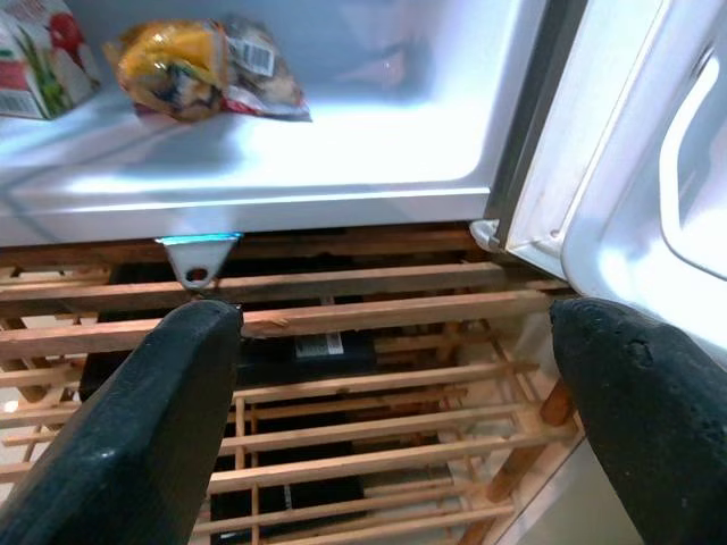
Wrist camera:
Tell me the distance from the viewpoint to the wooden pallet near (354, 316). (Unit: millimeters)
Estimated at 275 mm.
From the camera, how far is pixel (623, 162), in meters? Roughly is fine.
Pixel (623, 162) sits about 0.21 m away.
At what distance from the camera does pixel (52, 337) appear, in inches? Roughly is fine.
9 in from the camera.
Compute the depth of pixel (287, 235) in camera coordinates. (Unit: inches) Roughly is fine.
That's 12 in.
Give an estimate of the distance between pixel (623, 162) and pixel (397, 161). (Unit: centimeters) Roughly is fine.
I get 15 cm.
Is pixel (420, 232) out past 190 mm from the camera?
Yes
